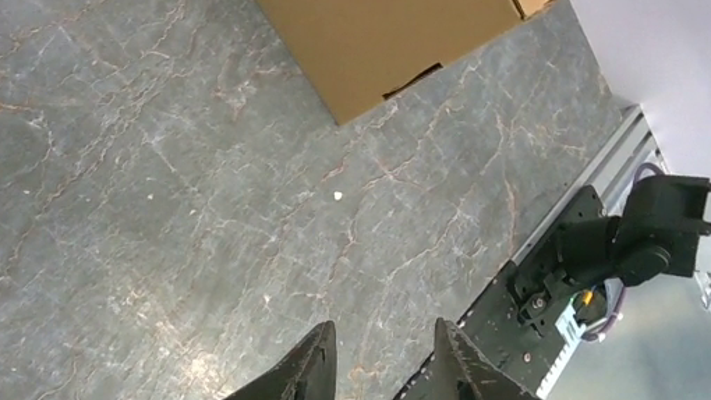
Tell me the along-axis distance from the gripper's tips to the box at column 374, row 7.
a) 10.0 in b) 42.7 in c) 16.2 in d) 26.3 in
a
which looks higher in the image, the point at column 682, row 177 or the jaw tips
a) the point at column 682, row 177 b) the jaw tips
a
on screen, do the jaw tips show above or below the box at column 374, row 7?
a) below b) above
a
